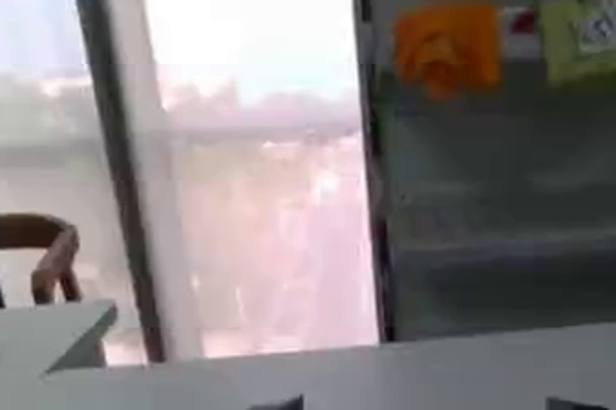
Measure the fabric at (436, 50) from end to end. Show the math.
Physical size ≈ 18.1 cm
Endpoints: (395, 50), (499, 50)
Apparent size = 499 − 395 = 104 px
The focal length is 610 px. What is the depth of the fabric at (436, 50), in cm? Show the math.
Distance from the camera = focal length × physical size ÷ apparent size = 610 × 18.1 ÷ 104 = 106.2 cm
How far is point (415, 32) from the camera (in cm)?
103.5
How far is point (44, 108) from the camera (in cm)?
167.3
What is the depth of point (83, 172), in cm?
172.4
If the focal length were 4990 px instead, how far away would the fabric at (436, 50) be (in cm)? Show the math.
Distance from the camera = focal length × physical size ÷ apparent size = 4990 × 18.1 ÷ 104 = 868.5 cm
